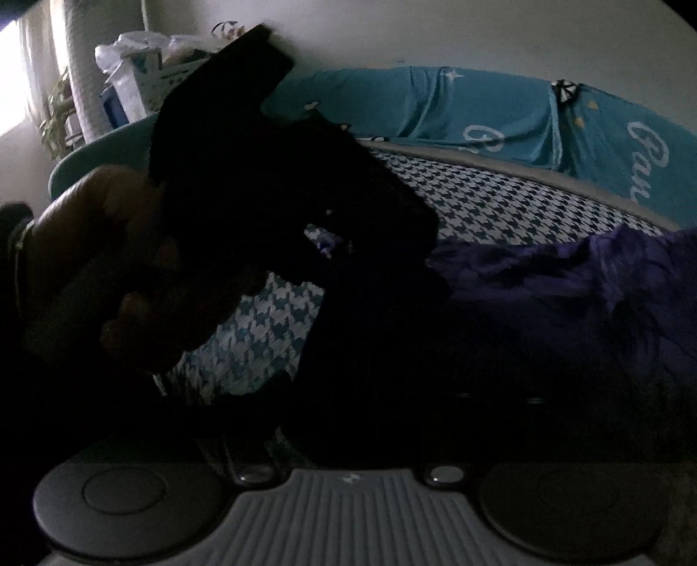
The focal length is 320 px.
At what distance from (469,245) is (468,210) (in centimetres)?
9.5

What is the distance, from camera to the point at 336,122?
0.630 meters

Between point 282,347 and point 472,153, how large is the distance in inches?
18.18

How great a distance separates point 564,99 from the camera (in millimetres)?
353

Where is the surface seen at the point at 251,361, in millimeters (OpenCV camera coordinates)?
(-71, 46, 218)

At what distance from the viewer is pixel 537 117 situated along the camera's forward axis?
39.6 cm

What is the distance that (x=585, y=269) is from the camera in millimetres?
236

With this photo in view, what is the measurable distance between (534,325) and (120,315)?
230 mm

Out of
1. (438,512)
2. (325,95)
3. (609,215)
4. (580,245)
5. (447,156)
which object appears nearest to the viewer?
(438,512)

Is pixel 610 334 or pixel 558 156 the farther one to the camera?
pixel 558 156

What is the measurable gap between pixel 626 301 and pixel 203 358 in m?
0.338

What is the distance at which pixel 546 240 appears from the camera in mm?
298

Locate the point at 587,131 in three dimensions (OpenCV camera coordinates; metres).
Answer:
(0.368, -0.258, 0.351)

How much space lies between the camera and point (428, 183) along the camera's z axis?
425mm

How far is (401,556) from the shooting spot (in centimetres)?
3.6

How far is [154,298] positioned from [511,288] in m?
0.230

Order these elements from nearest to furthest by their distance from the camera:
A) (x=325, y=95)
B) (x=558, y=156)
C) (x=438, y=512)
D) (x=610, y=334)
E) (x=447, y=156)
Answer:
(x=438, y=512) → (x=610, y=334) → (x=558, y=156) → (x=447, y=156) → (x=325, y=95)

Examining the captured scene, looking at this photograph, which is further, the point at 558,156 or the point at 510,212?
the point at 558,156

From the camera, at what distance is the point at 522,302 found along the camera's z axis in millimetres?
207

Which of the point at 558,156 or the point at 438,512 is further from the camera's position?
the point at 558,156

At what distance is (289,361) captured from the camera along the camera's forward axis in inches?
8.40

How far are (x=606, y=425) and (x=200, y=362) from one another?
284 millimetres

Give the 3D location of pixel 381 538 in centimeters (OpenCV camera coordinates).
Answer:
(0.5, 3.8, 4.0)
